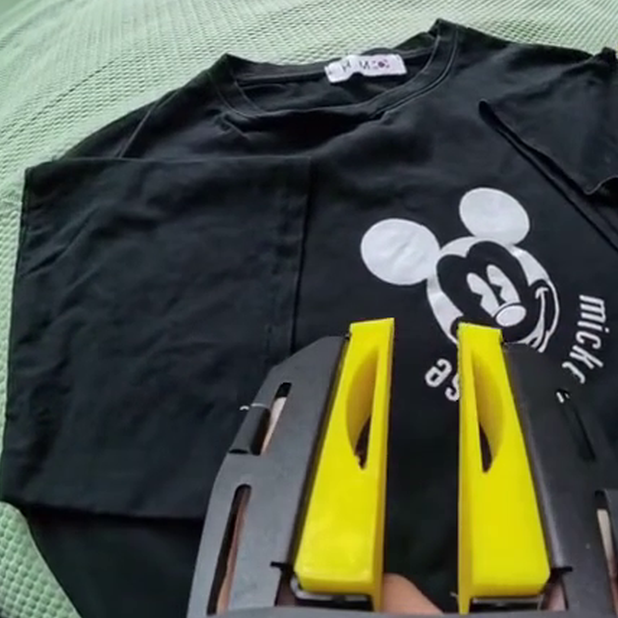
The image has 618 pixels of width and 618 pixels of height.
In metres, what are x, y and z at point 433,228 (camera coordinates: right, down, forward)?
(0.080, -0.054, 0.256)

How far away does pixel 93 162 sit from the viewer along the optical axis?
0.934 feet

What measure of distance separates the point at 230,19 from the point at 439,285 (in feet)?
1.210

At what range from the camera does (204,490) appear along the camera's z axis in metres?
0.201

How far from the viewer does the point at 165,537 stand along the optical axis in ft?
0.642

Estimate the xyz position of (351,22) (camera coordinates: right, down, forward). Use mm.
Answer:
(23, -288, 358)

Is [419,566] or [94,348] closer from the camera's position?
[419,566]

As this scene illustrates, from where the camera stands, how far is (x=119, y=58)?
36.8cm

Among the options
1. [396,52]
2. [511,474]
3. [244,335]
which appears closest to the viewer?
[511,474]

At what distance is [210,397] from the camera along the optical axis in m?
0.221

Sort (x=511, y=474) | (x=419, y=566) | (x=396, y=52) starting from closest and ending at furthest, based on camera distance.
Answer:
(x=511, y=474) < (x=419, y=566) < (x=396, y=52)

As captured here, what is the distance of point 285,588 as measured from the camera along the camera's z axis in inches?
2.42

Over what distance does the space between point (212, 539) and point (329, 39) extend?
402 millimetres

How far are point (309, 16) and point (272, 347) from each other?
349 millimetres

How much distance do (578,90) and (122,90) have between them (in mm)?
428

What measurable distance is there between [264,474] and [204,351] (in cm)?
16.0

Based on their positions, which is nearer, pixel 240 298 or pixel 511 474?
pixel 511 474

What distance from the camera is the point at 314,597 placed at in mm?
60

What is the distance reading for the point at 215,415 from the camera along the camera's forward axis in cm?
21.7

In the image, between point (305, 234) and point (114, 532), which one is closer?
point (114, 532)

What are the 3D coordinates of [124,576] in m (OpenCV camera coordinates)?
(-0.112, 0.139, 0.188)

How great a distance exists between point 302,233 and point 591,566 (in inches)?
9.33

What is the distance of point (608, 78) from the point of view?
30.4cm
